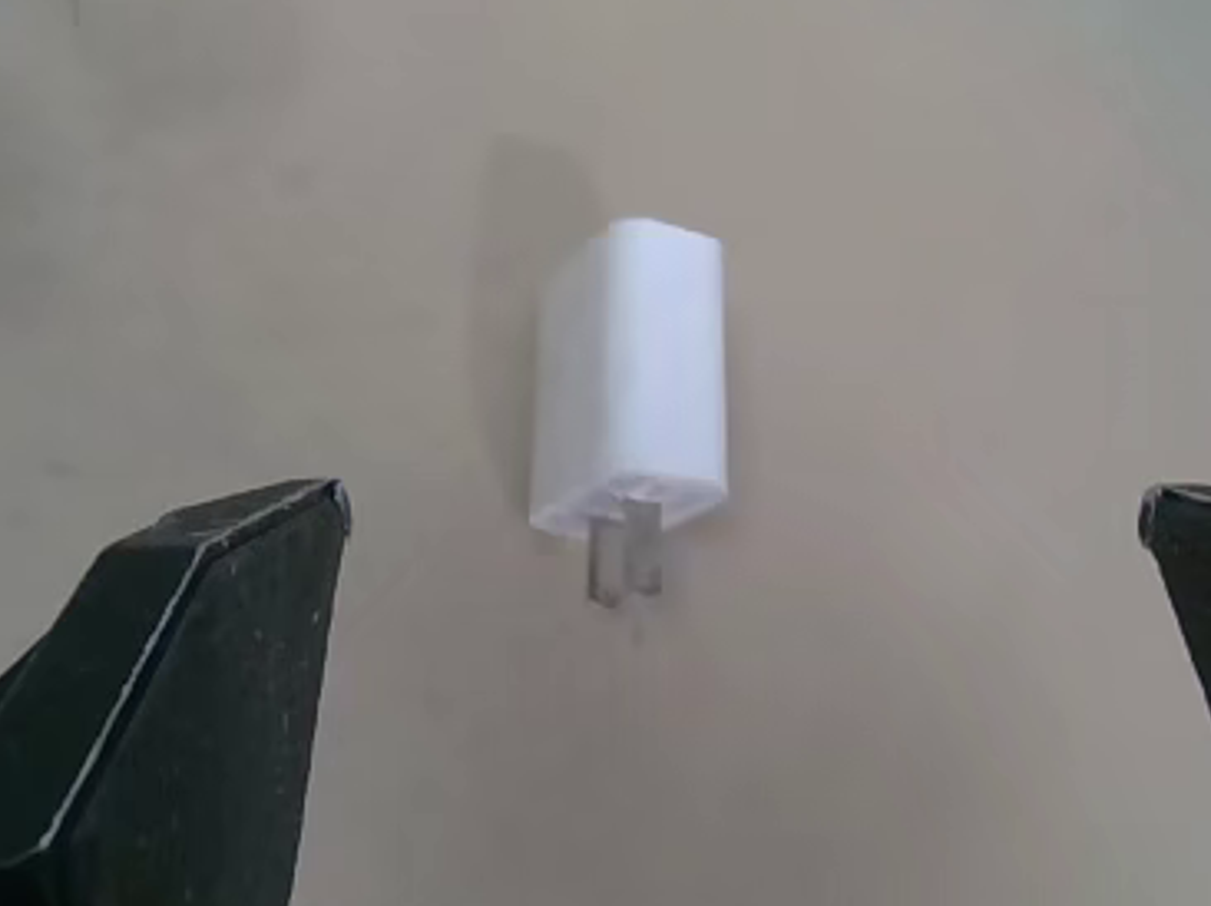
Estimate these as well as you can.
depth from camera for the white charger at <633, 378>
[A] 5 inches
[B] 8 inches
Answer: B
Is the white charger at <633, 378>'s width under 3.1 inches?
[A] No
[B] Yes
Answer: B
